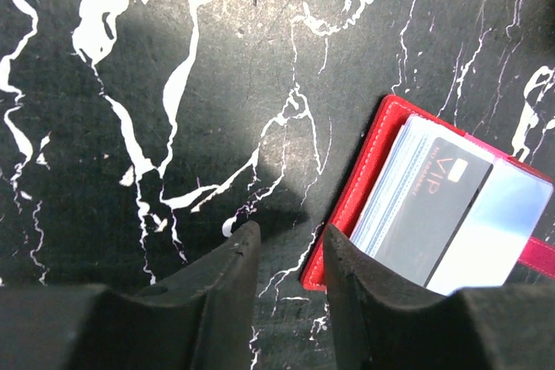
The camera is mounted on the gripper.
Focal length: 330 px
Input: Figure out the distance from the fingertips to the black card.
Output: Looks like 8.7 cm.
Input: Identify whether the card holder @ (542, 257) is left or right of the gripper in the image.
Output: I'm going with right.
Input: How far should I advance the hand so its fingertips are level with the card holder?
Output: 2.0 cm forward.
